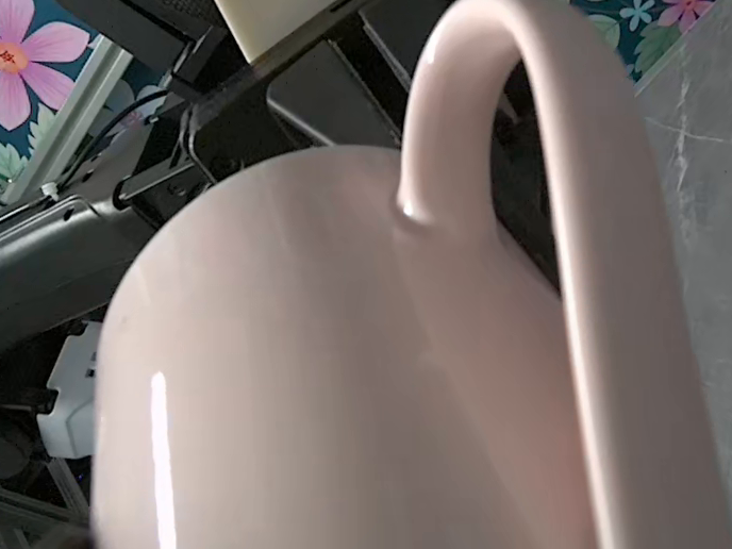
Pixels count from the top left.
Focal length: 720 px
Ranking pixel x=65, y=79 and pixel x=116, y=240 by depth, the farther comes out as pixel x=65, y=79.
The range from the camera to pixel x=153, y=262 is 105mm.
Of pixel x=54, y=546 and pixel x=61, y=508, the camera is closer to pixel x=54, y=546.
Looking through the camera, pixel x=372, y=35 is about 164mm away.
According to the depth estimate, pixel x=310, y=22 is 177mm from the camera.
